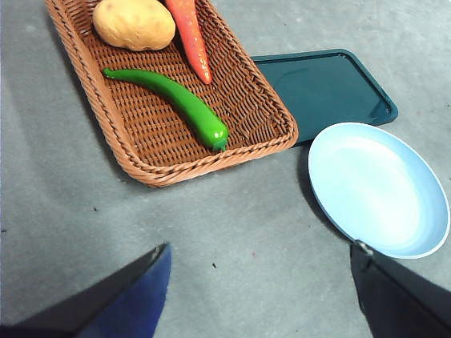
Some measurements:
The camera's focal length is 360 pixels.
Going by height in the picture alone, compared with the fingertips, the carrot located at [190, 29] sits higher.
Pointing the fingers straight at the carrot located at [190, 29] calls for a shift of 88 mm to the left and 88 mm up.
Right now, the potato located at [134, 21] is 375 mm from the gripper tips.
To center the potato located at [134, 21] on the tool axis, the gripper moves 144 mm to the left and 95 mm up.
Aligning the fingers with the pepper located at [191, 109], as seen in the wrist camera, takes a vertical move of 6 mm up.
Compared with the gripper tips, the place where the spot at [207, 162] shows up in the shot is higher.
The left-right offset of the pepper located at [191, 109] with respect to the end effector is 77 mm to the left.
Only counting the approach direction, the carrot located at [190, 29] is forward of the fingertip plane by 367 mm.
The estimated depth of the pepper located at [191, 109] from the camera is 392 mm.
